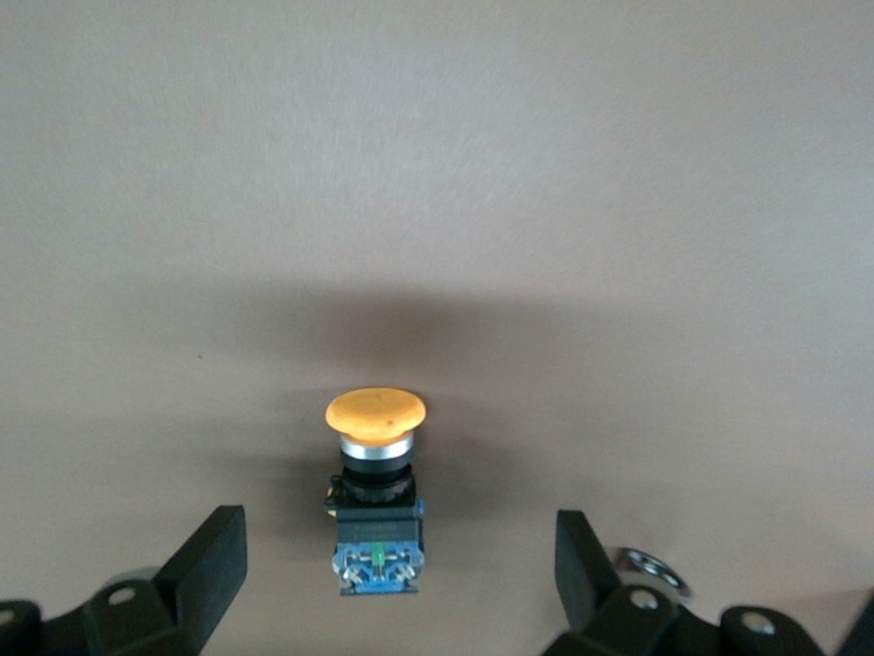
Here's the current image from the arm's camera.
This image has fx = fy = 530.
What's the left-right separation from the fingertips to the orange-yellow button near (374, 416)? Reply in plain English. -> Something like 0.5 inches left.
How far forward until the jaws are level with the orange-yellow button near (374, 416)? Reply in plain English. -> Still 1.6 inches.
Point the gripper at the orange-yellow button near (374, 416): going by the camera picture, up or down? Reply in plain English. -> Move up in the image.
